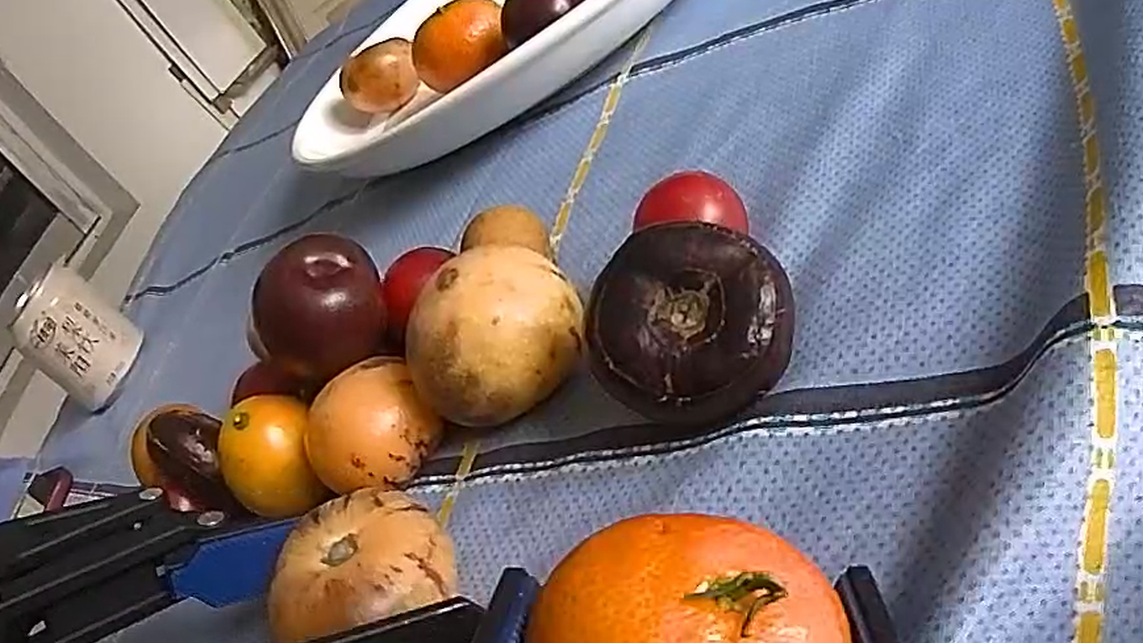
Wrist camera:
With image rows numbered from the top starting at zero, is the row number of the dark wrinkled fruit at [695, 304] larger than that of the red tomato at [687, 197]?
yes
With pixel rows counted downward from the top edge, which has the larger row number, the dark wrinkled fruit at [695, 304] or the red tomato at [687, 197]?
the dark wrinkled fruit
